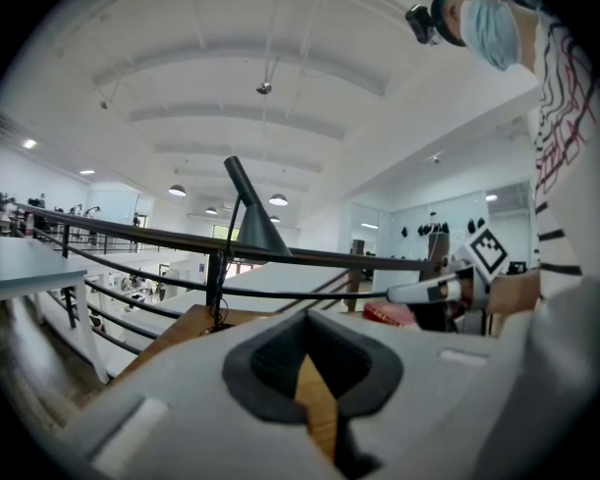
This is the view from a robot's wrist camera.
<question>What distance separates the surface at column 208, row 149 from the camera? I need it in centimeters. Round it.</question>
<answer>Roughly 384 cm</answer>
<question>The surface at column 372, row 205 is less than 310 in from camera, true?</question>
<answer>Yes</answer>
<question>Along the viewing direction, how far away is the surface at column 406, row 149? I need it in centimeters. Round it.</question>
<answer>Roughly 151 cm</answer>
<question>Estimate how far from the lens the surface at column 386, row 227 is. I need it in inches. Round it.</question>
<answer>Roughly 165 in</answer>
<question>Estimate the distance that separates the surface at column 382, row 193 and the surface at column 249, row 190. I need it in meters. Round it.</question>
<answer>Roughly 4.85 m</answer>
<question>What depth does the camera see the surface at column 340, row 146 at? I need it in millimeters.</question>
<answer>Roughly 3567 mm</answer>
